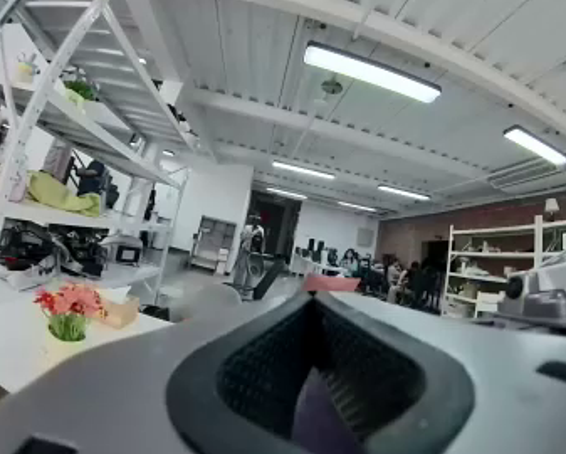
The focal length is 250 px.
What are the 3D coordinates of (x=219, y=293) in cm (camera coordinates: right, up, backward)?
(-40.0, -42.4, -161.8)

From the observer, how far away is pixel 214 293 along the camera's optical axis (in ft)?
5.295

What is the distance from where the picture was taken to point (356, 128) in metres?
3.345

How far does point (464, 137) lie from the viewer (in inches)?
108.86

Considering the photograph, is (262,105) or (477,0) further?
(262,105)

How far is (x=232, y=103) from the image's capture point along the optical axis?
3.172m

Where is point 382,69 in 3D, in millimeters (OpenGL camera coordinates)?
(747, 1164, -1574)

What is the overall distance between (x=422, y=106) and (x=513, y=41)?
4.151 feet

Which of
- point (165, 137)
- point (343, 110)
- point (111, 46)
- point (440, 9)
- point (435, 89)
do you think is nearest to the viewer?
point (111, 46)

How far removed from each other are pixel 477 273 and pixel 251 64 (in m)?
4.987

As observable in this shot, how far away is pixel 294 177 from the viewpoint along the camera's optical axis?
5.091 metres

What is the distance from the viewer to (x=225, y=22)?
72.30 inches

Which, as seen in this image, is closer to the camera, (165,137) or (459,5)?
(459,5)

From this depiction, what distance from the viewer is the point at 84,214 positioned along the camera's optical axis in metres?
1.117

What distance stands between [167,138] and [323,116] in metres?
2.068

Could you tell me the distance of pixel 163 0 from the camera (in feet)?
5.154

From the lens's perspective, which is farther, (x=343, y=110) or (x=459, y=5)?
(x=343, y=110)

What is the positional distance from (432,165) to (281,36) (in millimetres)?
3001

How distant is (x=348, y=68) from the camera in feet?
5.433

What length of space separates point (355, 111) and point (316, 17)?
67.14 inches

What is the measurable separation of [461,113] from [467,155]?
1257 millimetres

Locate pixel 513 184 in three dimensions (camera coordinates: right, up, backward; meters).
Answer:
(3.855, 0.529, -3.277)

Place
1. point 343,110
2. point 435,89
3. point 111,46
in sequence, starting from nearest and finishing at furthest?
1. point 111,46
2. point 435,89
3. point 343,110
